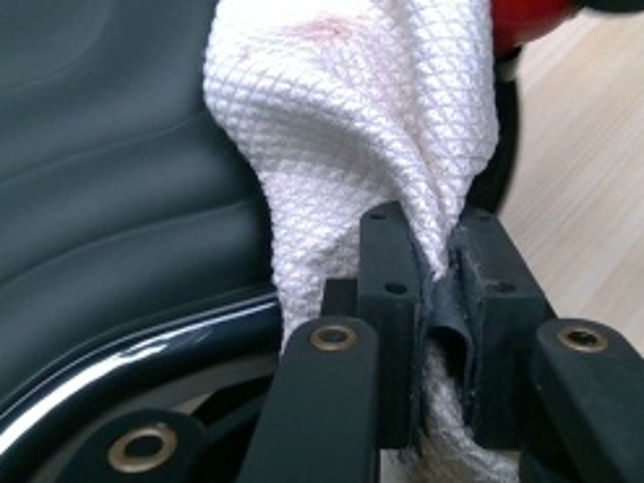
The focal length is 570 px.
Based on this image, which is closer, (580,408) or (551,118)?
(580,408)

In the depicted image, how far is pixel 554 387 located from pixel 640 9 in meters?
0.071

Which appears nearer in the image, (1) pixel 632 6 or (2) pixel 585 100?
(1) pixel 632 6

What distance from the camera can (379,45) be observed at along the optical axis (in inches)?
3.84

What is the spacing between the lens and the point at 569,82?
26.4 cm

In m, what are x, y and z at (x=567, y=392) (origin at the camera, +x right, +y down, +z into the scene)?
(0.027, 0.017, 0.061)

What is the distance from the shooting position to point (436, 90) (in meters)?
0.092

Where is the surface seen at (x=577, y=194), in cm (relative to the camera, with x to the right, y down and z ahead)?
(11.3, -2.1, 24.0)

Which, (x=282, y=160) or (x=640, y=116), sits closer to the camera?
(x=282, y=160)

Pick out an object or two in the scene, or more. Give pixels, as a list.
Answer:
- cloth [355,92]

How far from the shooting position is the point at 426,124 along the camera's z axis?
94 mm

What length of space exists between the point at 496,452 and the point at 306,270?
47mm

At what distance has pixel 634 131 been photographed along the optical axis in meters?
0.250

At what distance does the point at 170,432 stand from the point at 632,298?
211 millimetres

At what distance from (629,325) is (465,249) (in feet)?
0.531

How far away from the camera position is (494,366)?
7.8 cm

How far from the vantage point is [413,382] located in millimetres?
79

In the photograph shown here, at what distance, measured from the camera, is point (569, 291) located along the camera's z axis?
0.223 meters
